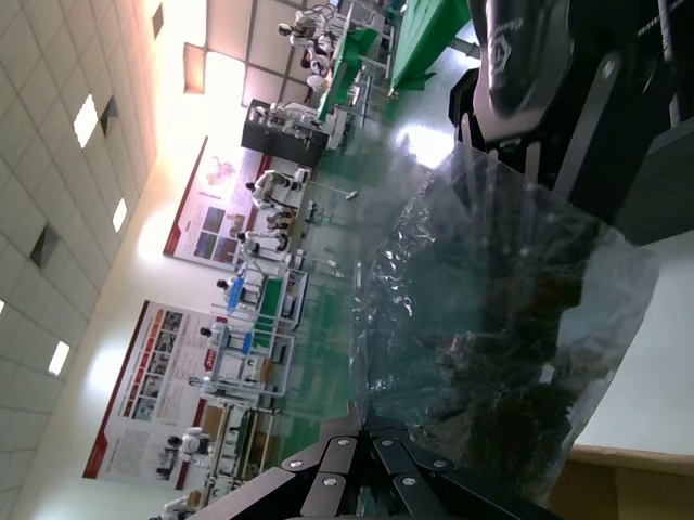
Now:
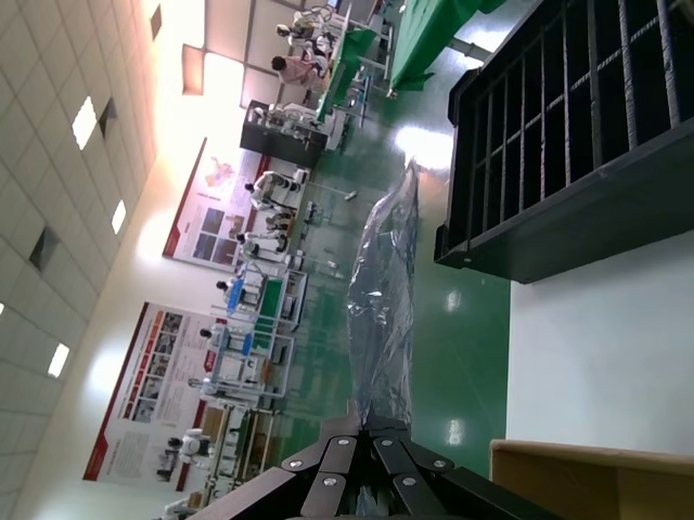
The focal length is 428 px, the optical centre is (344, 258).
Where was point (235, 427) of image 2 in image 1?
[235, 426]
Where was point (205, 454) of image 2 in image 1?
[205, 452]
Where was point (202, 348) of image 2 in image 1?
[202, 346]
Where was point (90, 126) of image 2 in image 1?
[91, 124]
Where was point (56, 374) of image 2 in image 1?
[57, 372]
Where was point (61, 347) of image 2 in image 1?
[61, 345]
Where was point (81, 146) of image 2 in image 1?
[82, 144]
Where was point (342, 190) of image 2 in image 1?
[343, 189]
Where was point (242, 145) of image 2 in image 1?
[243, 144]
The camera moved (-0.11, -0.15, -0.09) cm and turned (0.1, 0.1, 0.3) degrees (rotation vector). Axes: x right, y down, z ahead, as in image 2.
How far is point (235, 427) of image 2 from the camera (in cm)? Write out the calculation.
Same point in image 1: (235, 426)
Lens distortion: small
Without the rotation = (235, 426) rotated by (-0.1, -0.1, -0.3) degrees = (235, 428)
Disparity in y = 428 - 427 = 1 px, too small to triangulate
Depth by eye ≈ 644.2 cm
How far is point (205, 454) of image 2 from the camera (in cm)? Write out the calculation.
Same point in image 1: (205, 452)
Lens distortion: small
Without the rotation = (205, 452) rotated by (-0.1, -0.1, -0.3) degrees = (205, 454)
Disparity in x = 205 - 205 = 0 px, too small to triangulate
Depth by eye ≈ 658.0 cm
